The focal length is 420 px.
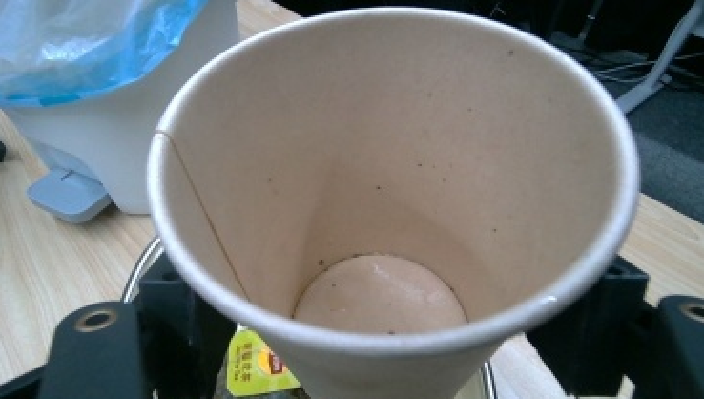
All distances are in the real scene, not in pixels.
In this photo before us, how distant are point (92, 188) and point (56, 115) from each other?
84mm

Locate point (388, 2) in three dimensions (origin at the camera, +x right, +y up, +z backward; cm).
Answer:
(14.6, 79.8, -168.3)

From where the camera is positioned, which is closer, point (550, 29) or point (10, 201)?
point (10, 201)

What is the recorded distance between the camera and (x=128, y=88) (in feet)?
0.890

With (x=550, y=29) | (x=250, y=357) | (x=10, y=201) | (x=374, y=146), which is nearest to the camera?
(x=374, y=146)

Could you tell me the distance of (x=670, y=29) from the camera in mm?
1764

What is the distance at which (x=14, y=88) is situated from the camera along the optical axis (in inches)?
9.90

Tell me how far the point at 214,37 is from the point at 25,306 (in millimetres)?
247

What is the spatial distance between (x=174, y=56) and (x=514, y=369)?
0.317m

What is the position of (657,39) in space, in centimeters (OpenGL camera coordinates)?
(130.2, 68.5, -180.8)

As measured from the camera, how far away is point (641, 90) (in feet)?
5.405

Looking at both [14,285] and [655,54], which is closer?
[14,285]

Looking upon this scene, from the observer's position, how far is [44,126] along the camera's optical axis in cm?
28.9

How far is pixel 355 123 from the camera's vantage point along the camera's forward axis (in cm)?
10.3

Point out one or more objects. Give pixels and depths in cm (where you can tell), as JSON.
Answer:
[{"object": "paper cup", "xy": [392, 209]}, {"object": "translucent blue bag", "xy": [67, 25], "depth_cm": 22.4}, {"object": "tea bag", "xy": [258, 380], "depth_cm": 15.8}]

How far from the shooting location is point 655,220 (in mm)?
381

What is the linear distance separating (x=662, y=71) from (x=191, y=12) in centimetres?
191.5

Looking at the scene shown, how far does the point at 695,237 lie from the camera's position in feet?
1.211
